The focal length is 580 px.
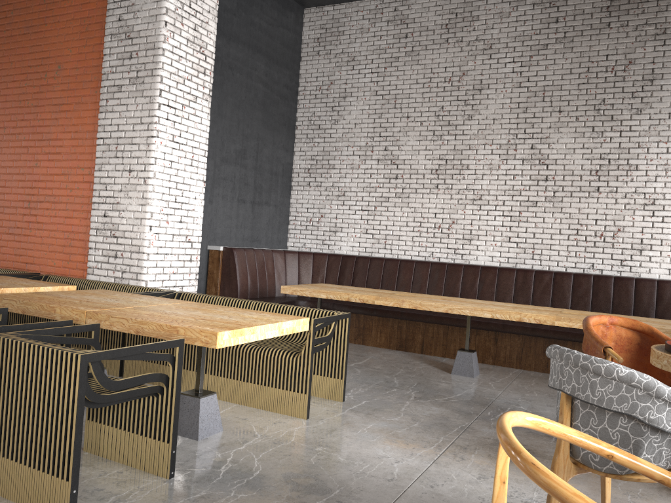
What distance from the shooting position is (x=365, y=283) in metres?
8.02

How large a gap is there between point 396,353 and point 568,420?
4758 millimetres

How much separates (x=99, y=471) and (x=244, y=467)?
0.75m

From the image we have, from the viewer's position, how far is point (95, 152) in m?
6.22

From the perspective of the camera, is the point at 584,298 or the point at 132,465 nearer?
the point at 132,465

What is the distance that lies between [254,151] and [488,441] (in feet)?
18.1

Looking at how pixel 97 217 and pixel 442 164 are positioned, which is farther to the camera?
pixel 442 164

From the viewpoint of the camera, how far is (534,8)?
25.2 ft

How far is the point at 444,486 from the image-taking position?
3.15m

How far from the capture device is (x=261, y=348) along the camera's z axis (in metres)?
4.39

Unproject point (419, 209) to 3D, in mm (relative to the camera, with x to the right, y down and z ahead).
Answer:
(1199, -423, 8270)

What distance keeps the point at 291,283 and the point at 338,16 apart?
4197 millimetres

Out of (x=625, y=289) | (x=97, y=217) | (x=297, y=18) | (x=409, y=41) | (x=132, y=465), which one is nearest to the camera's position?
(x=132, y=465)

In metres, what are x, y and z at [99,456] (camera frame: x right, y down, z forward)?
(-1.31, 1.20, 3.23)

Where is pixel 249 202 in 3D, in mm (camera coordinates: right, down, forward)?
(-1215, -525, 8254)

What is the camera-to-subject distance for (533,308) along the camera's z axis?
19.6 feet

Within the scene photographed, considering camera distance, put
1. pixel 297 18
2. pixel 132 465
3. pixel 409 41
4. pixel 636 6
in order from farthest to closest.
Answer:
pixel 297 18
pixel 409 41
pixel 636 6
pixel 132 465

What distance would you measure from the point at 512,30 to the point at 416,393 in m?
5.20

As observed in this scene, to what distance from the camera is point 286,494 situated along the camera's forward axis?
2906 millimetres

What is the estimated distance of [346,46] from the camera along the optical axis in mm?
8896

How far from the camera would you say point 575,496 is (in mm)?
1038

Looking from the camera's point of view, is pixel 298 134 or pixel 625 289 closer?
pixel 625 289

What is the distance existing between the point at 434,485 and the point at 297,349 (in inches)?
63.0
